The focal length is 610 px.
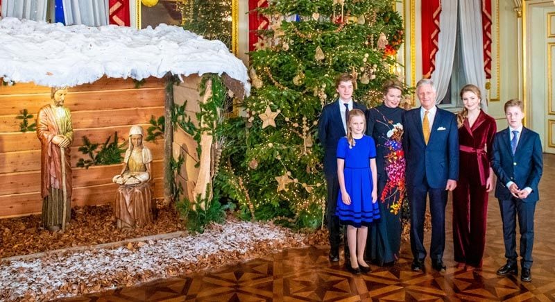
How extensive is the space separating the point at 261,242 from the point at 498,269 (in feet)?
6.82

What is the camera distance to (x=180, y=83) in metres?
6.52

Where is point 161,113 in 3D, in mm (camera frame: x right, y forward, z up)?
(-1305, 6867, 423)

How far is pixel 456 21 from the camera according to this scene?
10.5 m

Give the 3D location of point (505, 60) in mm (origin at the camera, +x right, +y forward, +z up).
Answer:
(4260, 11367, 1686)

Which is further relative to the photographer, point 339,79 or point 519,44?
point 519,44

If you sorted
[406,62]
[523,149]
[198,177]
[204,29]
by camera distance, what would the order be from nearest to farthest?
[523,149] < [198,177] < [204,29] < [406,62]

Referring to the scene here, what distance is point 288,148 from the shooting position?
18.8 feet

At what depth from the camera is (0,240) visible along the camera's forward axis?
18.2 ft

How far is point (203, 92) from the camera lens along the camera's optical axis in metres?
5.71

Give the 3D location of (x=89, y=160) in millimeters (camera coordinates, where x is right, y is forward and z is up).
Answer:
(-2052, 6625, -106)

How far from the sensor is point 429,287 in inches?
177

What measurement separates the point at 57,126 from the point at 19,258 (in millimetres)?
1246

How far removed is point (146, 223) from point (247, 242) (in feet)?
3.49

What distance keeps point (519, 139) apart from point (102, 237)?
3.75m

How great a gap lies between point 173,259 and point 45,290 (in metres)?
1.06

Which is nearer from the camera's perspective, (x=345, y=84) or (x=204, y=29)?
(x=345, y=84)

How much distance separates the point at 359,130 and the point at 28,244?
313 cm

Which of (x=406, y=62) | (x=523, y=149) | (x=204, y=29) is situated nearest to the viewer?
(x=523, y=149)

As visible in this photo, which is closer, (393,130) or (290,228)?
(393,130)

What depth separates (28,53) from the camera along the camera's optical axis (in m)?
5.01

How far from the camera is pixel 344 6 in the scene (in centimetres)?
591

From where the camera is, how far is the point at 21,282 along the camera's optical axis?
184 inches
